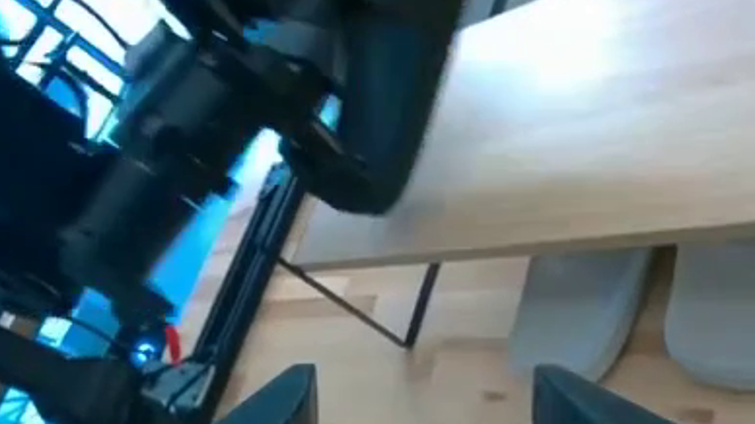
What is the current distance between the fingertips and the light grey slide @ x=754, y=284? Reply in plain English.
The distance separating the light grey slide @ x=754, y=284 from the fingertips is 32.2 centimetres.
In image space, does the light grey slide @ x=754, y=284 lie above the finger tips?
Yes.
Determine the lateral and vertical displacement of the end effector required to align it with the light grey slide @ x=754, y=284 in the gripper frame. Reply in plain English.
The in-plane displacement from the gripper axis to the light grey slide @ x=754, y=284 amounts to 20.2 centimetres to the right and 7.2 centimetres down.
